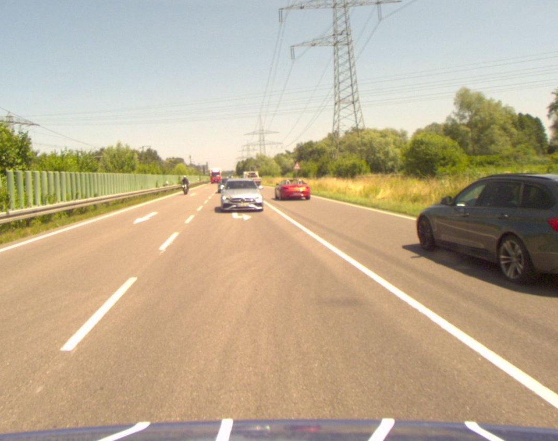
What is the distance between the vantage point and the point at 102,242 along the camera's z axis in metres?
12.2

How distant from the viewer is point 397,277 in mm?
7789

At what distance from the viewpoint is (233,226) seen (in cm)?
1531

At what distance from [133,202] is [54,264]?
20183mm

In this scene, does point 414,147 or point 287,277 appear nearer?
point 287,277

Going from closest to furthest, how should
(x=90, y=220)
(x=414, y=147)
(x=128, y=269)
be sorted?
(x=128, y=269)
(x=90, y=220)
(x=414, y=147)

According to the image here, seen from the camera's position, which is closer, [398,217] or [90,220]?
[398,217]

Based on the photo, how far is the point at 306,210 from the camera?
21.3 meters

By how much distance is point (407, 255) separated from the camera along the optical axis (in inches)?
380

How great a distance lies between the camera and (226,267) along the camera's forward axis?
28.2 ft

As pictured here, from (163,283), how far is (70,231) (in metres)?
9.05

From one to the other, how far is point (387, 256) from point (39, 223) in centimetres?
1277

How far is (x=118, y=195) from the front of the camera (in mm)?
26057

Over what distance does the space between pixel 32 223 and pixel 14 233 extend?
105 centimetres

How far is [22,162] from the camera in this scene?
765 inches

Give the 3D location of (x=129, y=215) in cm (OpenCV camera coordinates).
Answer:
(-685, -22, 2082)

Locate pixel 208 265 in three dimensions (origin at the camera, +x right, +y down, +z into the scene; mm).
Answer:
(-1382, 839, 8883)

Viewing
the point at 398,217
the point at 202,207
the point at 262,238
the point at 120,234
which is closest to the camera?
the point at 262,238

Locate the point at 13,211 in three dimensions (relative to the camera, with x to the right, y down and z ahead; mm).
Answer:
(-8280, -265, 13935)

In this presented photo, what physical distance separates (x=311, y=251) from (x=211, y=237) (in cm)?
365

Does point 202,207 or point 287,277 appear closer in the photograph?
point 287,277

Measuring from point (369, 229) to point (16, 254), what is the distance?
30.6 ft

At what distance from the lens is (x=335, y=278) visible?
7686mm
